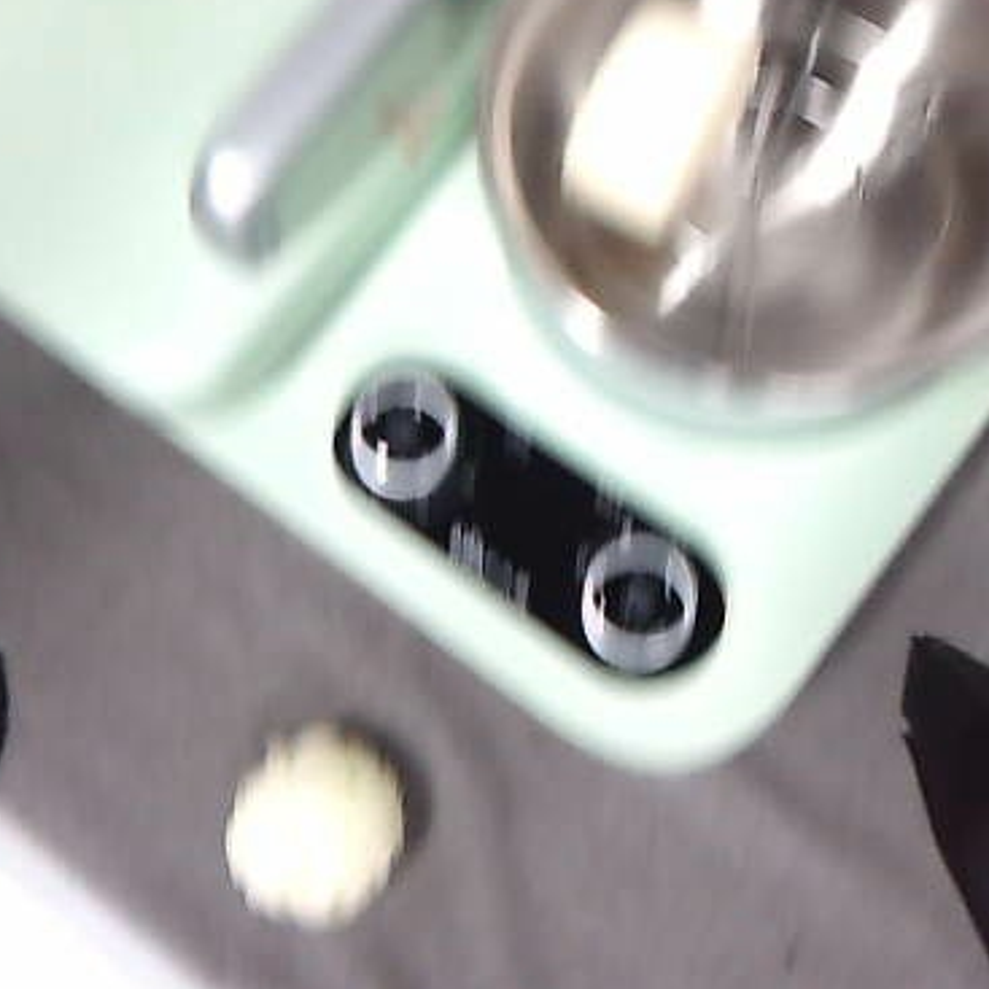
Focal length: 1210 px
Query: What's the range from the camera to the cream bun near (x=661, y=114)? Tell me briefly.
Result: About 31.8 centimetres.
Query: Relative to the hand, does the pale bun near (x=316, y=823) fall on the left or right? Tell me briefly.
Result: Confirmed: left.
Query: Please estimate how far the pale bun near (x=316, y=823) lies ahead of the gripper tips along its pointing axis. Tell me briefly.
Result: Around 20.9 centimetres forward.
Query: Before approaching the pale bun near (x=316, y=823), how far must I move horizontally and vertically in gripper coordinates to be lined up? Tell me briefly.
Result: Go 4.4 centimetres to the left and 19.9 centimetres down.
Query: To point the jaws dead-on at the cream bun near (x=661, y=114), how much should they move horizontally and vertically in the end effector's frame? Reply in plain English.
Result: Needs 5.4 centimetres to the right and 2.4 centimetres up to point at the cream bun near (x=661, y=114).
